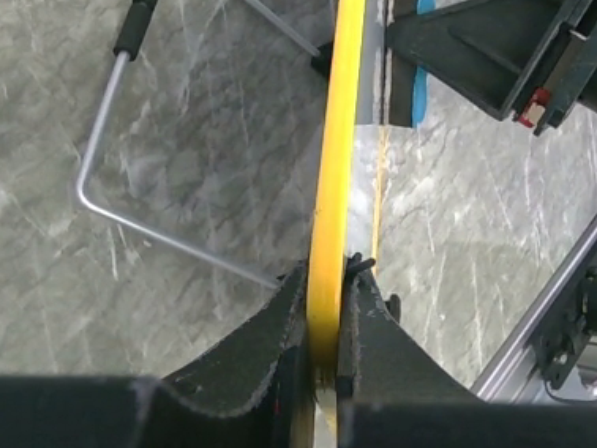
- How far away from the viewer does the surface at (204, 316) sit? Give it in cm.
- 33.5 cm
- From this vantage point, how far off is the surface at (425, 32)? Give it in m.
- 0.302 m
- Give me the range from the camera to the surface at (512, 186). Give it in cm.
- 52.0 cm
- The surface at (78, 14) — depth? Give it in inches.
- 11.2 in
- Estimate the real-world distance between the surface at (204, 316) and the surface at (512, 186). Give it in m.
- 0.309 m
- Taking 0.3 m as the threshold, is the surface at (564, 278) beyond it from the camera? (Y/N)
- Y
